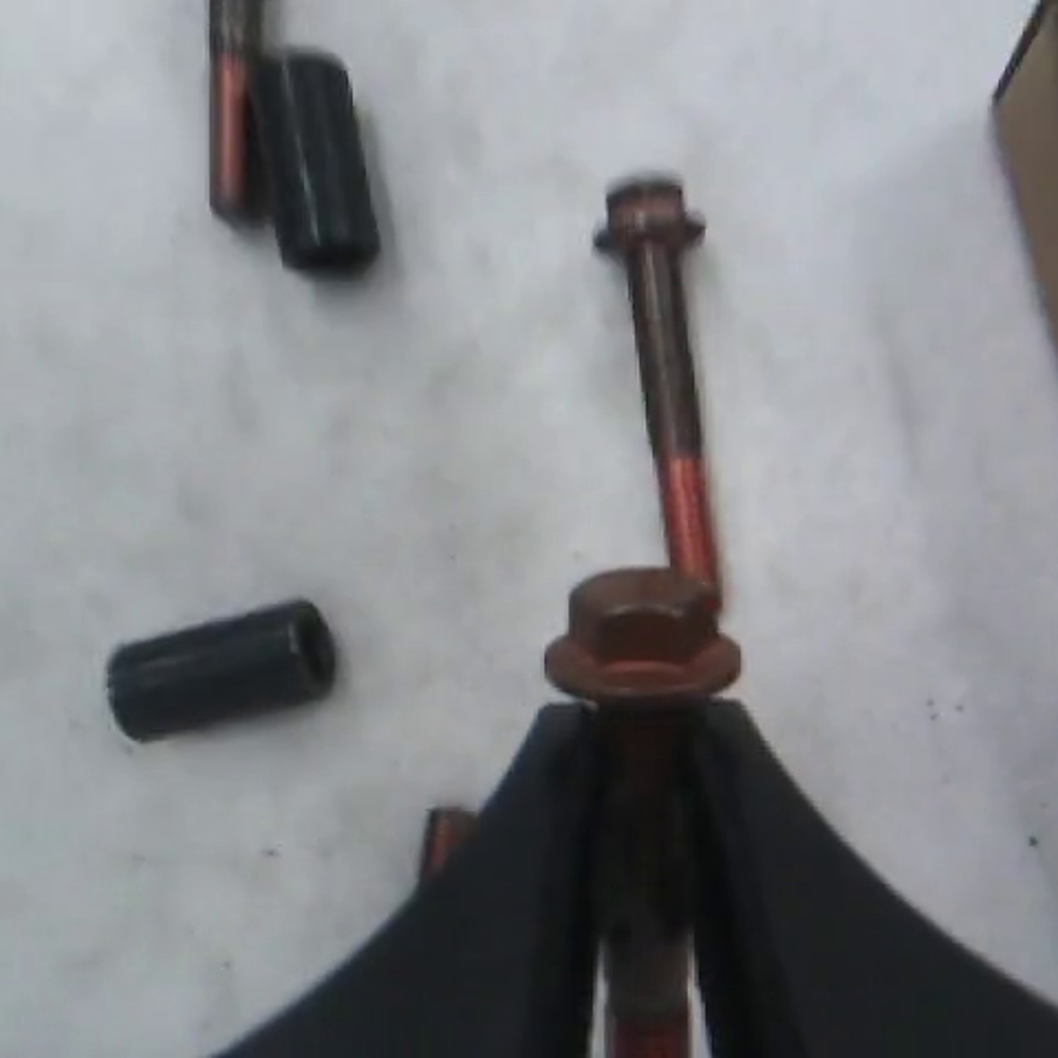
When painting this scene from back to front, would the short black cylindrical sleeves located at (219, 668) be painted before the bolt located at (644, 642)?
yes
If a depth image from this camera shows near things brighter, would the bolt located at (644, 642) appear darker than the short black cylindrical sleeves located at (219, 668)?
no
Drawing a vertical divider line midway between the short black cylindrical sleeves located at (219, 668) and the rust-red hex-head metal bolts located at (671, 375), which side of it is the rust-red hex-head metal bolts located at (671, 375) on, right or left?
right
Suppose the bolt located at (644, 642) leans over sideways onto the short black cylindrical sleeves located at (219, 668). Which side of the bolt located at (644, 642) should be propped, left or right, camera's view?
left
